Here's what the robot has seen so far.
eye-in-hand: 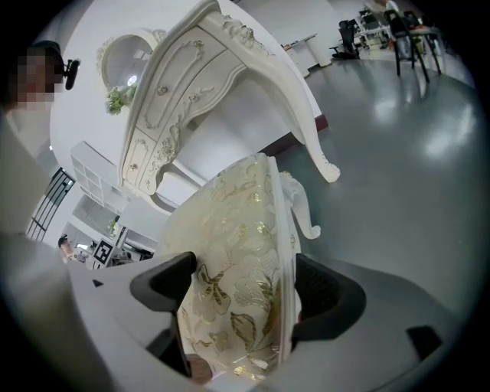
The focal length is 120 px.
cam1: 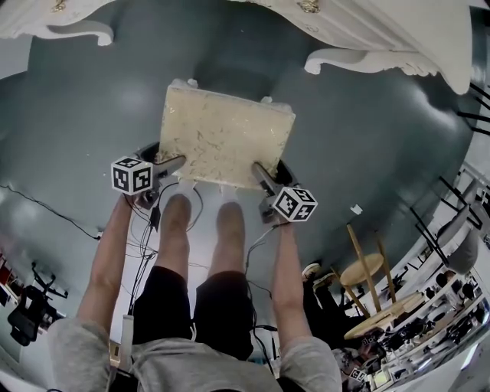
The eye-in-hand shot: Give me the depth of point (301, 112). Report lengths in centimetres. about 26.6 cm
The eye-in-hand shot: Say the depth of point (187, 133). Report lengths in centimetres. about 55.3 cm
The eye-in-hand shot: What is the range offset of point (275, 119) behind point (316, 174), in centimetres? about 11.8 cm
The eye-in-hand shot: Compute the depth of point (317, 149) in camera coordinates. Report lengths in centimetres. about 35.8 cm
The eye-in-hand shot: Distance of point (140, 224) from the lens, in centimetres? about 93.0 cm
